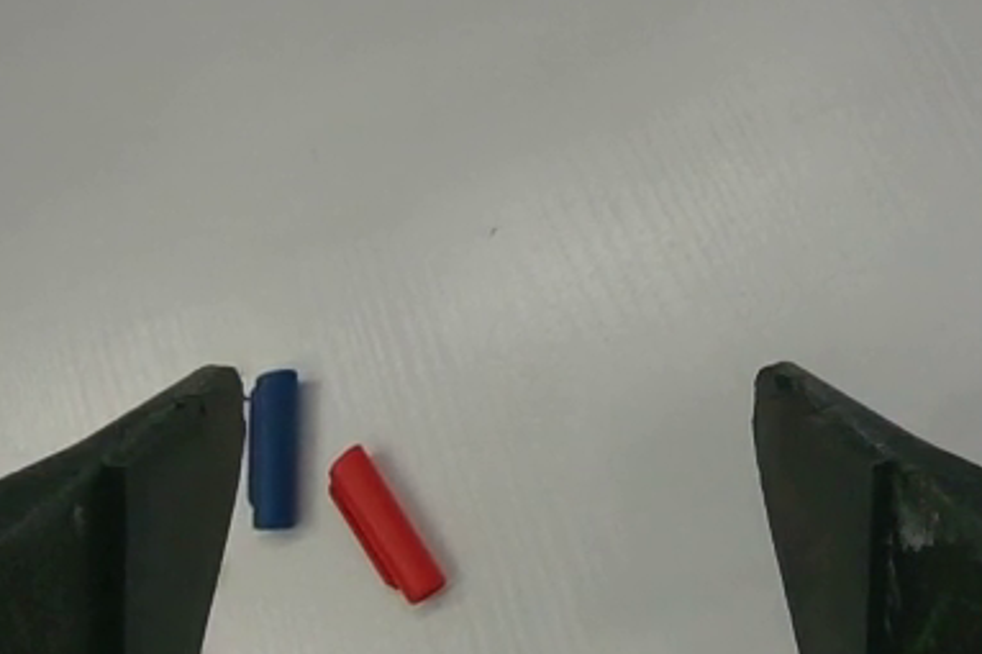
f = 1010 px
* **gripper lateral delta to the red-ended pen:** Left 0.04 m.
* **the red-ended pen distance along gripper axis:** 0.04 m.
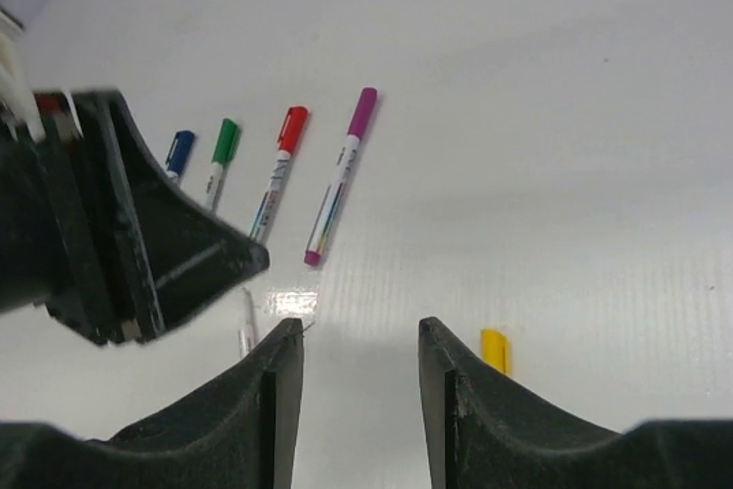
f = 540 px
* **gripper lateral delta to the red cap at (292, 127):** Left 0.05 m.
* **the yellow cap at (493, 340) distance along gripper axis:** 0.07 m.
